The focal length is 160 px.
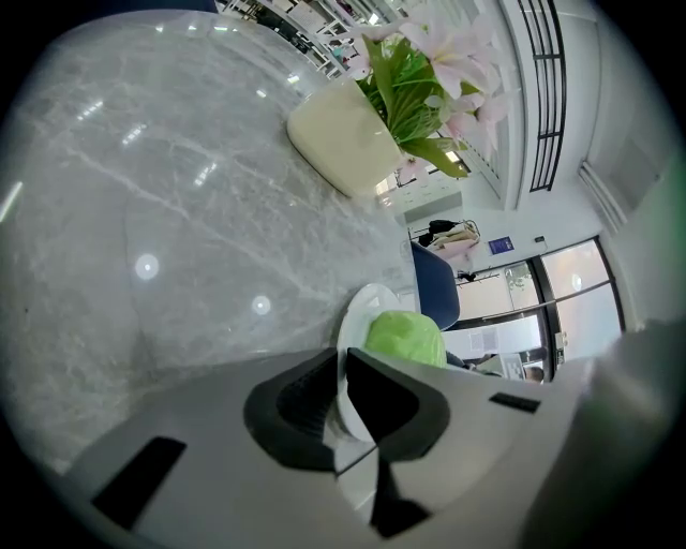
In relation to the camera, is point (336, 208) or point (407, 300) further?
point (407, 300)

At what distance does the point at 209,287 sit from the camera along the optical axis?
0.061 metres

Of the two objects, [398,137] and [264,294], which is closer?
[264,294]

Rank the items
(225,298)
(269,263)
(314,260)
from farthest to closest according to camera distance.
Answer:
(314,260) > (269,263) > (225,298)

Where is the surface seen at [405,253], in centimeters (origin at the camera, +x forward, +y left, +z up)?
(35.5, -14.5, 4.1)

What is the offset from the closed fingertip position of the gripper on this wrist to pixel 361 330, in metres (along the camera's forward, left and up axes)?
(0.021, -0.008, 0.003)

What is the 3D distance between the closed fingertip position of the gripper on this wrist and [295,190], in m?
0.128

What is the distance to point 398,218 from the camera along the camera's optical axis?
1.245 feet

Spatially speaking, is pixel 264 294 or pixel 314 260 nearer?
pixel 264 294

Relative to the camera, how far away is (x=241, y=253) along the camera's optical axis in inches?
3.04

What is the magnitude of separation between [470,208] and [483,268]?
143.2cm

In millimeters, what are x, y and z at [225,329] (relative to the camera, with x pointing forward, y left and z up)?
(63, 54, -27)

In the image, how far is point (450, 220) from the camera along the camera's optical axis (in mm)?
3072

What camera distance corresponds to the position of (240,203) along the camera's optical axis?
0.081 meters

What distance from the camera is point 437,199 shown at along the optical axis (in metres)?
3.012

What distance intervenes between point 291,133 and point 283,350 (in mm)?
176

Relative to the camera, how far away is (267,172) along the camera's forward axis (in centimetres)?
10.0

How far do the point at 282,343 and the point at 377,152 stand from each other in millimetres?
170

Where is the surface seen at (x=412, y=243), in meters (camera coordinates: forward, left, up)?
(0.707, -0.322, 0.127)

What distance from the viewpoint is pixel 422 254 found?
675mm

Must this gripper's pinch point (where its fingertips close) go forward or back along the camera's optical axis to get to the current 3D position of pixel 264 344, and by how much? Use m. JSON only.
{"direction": "back", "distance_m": 0.035}

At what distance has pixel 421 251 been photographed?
0.684 meters

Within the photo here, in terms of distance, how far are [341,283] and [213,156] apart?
0.429 feet

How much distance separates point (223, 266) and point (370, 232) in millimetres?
184

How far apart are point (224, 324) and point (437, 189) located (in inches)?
162.78

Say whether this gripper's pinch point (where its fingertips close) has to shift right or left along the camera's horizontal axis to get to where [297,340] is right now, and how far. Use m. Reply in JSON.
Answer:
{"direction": "left", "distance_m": 0.035}

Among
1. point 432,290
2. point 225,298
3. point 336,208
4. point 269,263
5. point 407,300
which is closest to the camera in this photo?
point 225,298
